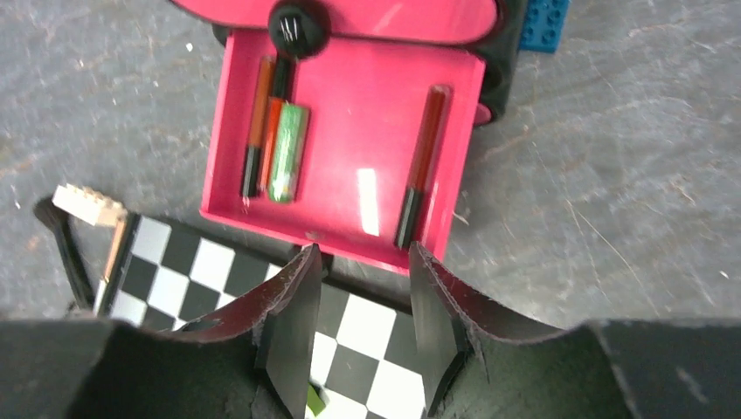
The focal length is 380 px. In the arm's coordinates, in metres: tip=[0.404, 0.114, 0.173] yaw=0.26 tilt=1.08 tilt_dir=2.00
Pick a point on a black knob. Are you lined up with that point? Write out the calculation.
Black knob: pixel (304, 35)
Where the gripper would land if lowered straight down: (399, 259)
Offset right in the picture ≈ -0.031 m
Offset up in the picture ≈ 0.102 m
Picture right, in the arm's axes = (cos(yaw), sin(yaw)) = (cos(0.26), sin(0.26)) = (0.966, 0.257)
Picture up, in the arm's axes = (-sin(yaw), cos(yaw)) = (-0.257, 0.966)
Move = offset right * picture right + offset up * picture up = -0.031 * (0.966, 0.257) + 0.102 * (-0.257, 0.966) = (-0.056, 0.091) m
New position = tip + move = (0.404, 0.114) + (-0.056, 0.091) = (0.348, 0.205) m
Distance to move = sqrt((-0.056)^2 + 0.091^2) = 0.107 m
Lined up (within 0.02 m)? 0.107 >= 0.02, so no
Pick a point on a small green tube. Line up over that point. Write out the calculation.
Small green tube: pixel (294, 113)
Where the gripper would land if lowered straight down: (399, 259)
Offset right in the picture ≈ -0.074 m
Offset up in the picture ≈ 0.100 m
Picture right, in the arm's axes = (cos(yaw), sin(yaw)) = (cos(0.26), sin(0.26)) = (0.966, 0.257)
Picture up, in the arm's axes = (-sin(yaw), cos(yaw)) = (-0.257, 0.966)
Move = offset right * picture right + offset up * picture up = -0.074 * (0.966, 0.257) + 0.100 * (-0.257, 0.966) = (-0.097, 0.078) m
New position = tip + move = (0.404, 0.114) + (-0.097, 0.078) = (0.307, 0.192) m
Distance to move = sqrt((-0.097)^2 + 0.078^2) = 0.124 m
Already lined up (within 0.02 m)? 0.124 >= 0.02, so no
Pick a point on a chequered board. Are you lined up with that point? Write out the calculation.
Chequered board: pixel (186, 275)
Where the gripper would land if lowered straight down: (399, 259)
Offset right in the picture ≈ -0.198 m
Offset up in the picture ≈ -0.010 m
Picture right, in the arm's axes = (cos(yaw), sin(yaw)) = (cos(0.26), sin(0.26)) = (0.966, 0.257)
Picture up, in the arm's axes = (-sin(yaw), cos(yaw)) = (-0.257, 0.966)
Move = offset right * picture right + offset up * picture up = -0.198 * (0.966, 0.257) + (-0.010) * (-0.257, 0.966) = (-0.189, -0.061) m
New position = tip + move = (0.404, 0.114) + (-0.189, -0.061) = (0.215, 0.053) m
Distance to move = sqrt((-0.189)^2 + (-0.061)^2) = 0.199 m
Lined up (within 0.02 m)? 0.199 >= 0.02, so no
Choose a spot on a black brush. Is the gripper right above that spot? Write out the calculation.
Black brush: pixel (52, 217)
Where the gripper would land if lowered straight down: (399, 259)
Offset right in the picture ≈ -0.403 m
Offset up in the picture ≈ 0.050 m
Picture right, in the arm's axes = (cos(yaw), sin(yaw)) = (cos(0.26), sin(0.26)) = (0.966, 0.257)
Picture up, in the arm's axes = (-sin(yaw), cos(yaw)) = (-0.257, 0.966)
Move = offset right * picture right + offset up * picture up = -0.403 * (0.966, 0.257) + 0.050 * (-0.257, 0.966) = (-0.402, -0.055) m
New position = tip + move = (0.404, 0.114) + (-0.402, -0.055) = (0.002, 0.059) m
Distance to move = sqrt((-0.402)^2 + (-0.055)^2) = 0.406 m
Lined up (within 0.02 m)? 0.406 >= 0.02, so no
